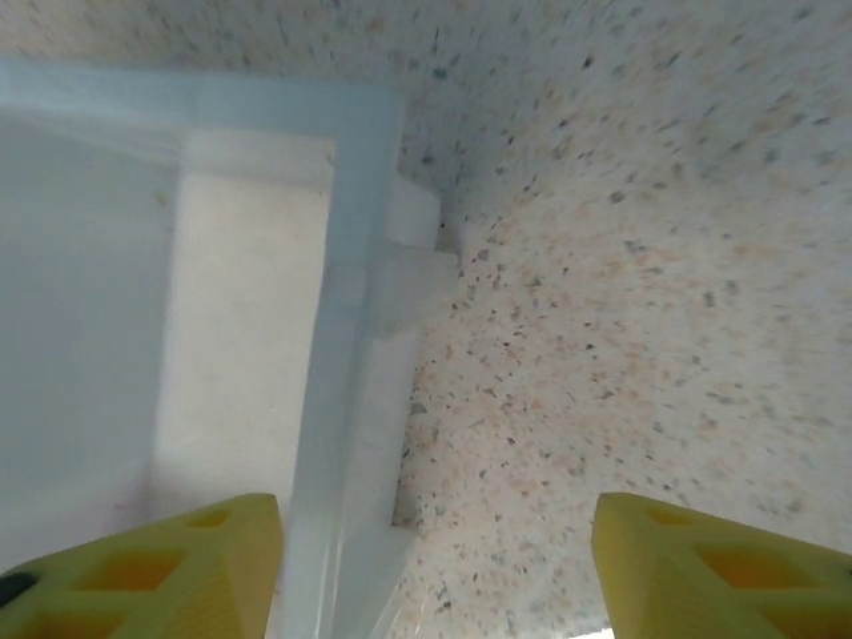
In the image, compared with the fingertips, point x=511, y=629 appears lower.
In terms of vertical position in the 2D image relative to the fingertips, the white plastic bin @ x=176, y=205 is further up.
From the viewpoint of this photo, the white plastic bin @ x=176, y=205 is 0.192 m away.
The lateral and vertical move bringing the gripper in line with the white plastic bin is 0.095 m to the left and 0.027 m up.
